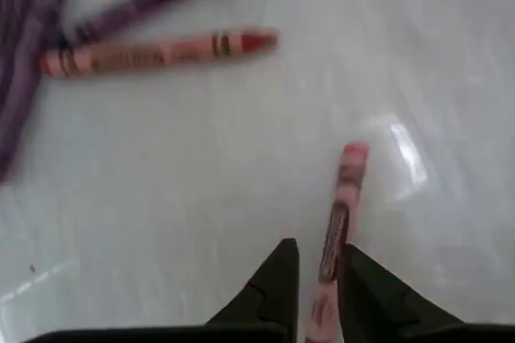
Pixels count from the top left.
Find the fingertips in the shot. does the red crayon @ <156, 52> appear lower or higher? higher
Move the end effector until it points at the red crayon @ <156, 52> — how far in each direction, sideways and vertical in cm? 6.7 centimeters to the left / 6.1 centimeters up
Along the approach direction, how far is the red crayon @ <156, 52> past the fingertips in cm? 7.5 centimeters
